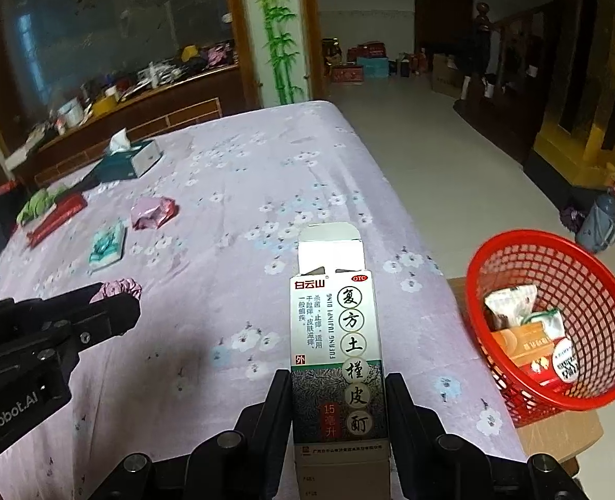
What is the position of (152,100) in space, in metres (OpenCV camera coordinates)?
(-0.588, -0.582, 1.011)

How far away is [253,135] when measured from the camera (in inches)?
25.48

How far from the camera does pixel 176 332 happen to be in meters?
0.30

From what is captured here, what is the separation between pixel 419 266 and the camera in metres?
0.31

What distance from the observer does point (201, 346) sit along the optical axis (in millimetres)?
281

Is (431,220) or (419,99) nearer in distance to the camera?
(431,220)

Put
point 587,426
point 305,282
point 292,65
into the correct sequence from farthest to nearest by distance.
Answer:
point 292,65 > point 587,426 > point 305,282

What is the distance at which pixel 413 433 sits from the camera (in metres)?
0.08

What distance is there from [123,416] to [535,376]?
1.409 feet

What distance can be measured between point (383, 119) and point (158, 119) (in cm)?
207.7

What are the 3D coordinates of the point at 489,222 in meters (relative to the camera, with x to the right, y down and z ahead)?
(0.952, -0.175, 1.490)

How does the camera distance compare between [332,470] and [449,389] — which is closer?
[332,470]

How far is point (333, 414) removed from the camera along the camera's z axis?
10.1 centimetres

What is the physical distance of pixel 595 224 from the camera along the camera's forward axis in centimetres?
113.8

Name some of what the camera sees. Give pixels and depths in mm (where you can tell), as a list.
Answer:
- red mesh basket (602, 293)
- low wooden stand (560, 433): 269 mm

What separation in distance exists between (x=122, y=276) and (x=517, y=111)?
297.5 cm

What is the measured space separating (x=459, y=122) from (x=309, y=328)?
3026 millimetres

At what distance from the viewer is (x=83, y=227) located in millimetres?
506
